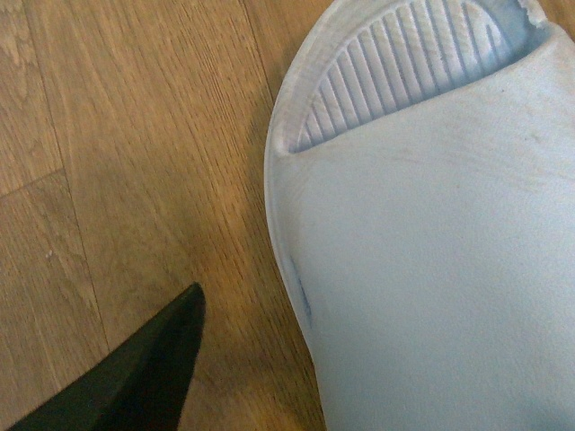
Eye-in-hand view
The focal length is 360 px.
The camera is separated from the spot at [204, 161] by 5.7 inches.
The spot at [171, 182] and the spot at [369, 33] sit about 3.7 inches from each other.
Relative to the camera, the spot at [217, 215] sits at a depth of 5.6 inches.
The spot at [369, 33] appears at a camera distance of 4.2 inches.
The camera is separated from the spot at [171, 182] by 5.9 inches.
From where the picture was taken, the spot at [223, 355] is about 5.5 inches away.
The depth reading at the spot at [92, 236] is 6.3 inches.
